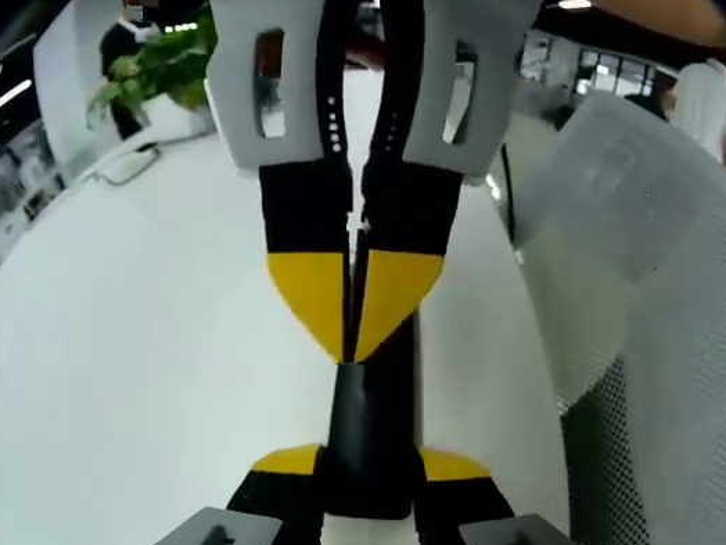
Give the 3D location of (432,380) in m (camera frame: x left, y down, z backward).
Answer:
(-0.036, 0.056, -0.142)

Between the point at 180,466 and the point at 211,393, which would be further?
the point at 211,393

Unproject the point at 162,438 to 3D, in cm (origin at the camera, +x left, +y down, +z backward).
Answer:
(11.4, 8.9, -11.6)

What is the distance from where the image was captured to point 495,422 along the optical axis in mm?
122

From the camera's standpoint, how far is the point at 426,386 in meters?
0.140

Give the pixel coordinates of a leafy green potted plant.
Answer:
(164, 68)

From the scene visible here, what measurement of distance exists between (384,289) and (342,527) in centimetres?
10.6

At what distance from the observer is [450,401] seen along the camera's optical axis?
13.3cm

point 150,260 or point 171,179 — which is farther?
point 171,179

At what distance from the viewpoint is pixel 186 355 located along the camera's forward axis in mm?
155

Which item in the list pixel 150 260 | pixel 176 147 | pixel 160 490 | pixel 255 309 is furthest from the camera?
pixel 176 147

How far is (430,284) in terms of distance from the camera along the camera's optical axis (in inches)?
3.28

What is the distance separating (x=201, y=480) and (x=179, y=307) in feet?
0.406

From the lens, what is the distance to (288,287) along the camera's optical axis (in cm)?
8.2

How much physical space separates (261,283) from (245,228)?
0.077 metres

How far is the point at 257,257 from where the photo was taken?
216 millimetres

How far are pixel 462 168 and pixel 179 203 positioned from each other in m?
0.341

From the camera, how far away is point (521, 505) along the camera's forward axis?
89mm

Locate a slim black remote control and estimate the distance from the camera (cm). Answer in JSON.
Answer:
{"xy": [372, 429], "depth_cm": 11.3}

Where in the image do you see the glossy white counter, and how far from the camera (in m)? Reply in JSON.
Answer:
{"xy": [122, 359], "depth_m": 0.150}
